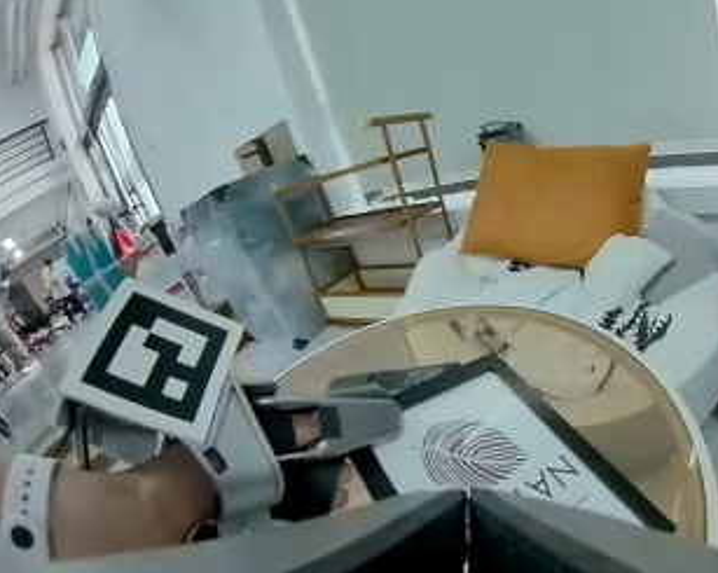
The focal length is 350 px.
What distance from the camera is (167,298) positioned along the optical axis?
0.171 m

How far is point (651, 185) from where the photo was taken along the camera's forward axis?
81.6cm

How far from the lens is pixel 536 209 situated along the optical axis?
35.03 inches

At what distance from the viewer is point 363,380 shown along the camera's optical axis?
43.4 centimetres

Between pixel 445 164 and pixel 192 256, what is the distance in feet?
5.252

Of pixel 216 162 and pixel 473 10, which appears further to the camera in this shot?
pixel 216 162

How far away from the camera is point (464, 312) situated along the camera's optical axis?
0.516m

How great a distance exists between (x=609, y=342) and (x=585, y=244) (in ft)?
1.889

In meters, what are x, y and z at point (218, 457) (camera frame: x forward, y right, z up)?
(0.144, -0.062, -0.069)

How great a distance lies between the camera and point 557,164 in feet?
2.843

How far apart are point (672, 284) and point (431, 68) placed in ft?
3.961

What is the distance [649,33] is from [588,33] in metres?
0.198

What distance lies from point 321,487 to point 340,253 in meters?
1.642

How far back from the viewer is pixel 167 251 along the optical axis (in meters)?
2.509

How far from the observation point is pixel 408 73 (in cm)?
138.0

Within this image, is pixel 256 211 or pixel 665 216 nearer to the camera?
pixel 665 216

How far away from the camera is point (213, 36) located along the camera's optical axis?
1756mm

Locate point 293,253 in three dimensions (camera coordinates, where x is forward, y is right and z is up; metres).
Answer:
(1.629, -0.290, 0.144)

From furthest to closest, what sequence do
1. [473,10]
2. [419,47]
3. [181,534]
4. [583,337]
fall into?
[419,47] > [473,10] > [583,337] > [181,534]

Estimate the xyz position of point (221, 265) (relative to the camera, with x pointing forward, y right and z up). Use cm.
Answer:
(173.0, -65.2, 10.2)

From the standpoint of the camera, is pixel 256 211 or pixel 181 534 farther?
pixel 256 211

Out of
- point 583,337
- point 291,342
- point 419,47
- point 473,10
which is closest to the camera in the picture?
point 583,337

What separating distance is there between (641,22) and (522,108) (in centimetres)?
51.0
